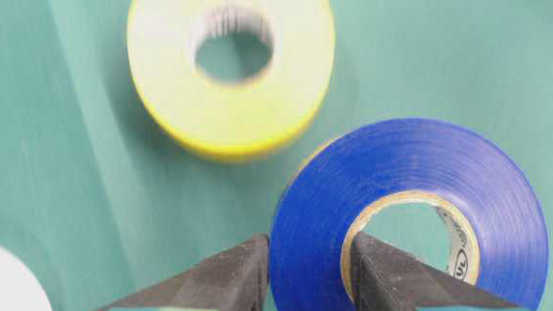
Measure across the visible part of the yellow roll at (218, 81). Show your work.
Physical span ~ 7.1 cm
Edges: (134, 81), (328, 81)
Span in the image = 328 - 134 = 194 px
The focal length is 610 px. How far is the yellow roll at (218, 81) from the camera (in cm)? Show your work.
Depth = focal length * physical span / span in the image = 610 * 7.1 / 194 = 22.3 cm
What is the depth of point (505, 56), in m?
0.250
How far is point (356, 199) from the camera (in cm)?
13.9
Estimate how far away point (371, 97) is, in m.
0.246
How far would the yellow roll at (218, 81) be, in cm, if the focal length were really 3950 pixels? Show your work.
Depth = focal length * physical span / span in the image = 3950 * 7.1 / 194 = 144.6 cm
